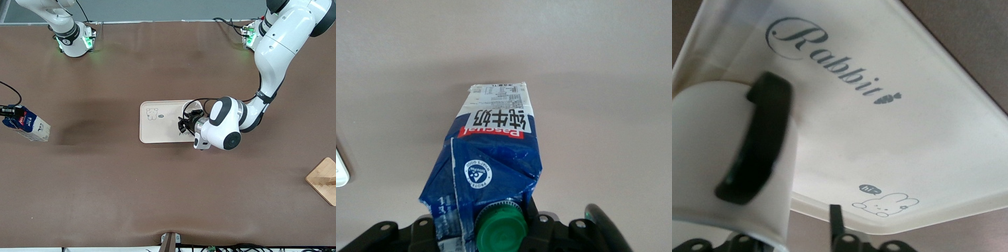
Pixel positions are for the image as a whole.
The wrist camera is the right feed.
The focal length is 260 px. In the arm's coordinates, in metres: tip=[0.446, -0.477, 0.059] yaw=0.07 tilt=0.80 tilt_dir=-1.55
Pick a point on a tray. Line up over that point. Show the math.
Tray: at (902, 134)
Where the gripper would land: (808, 144)
Error right in the image: about 0.069 m
Error up in the image: about 0.017 m
Image right, in the arm's axes = (cos(yaw), sin(yaw)) = (cos(0.07), sin(0.07)) = (0.998, 0.070)
Image up, in the arm's axes = (-sin(yaw), cos(yaw)) = (-0.070, 0.998)
Move = error right * image right + error up * image up = 0.069 * (0.998, 0.070) + 0.017 * (-0.070, 0.998) = (0.068, 0.022) m
Goal = tip + move = (0.446, -0.477) + (0.068, 0.022) = (0.514, -0.455) m
Distance to move = sqrt(0.068^2 + 0.022^2) = 0.071 m
Already lined up (within 0.02 m)? 0.071 >= 0.02, so no
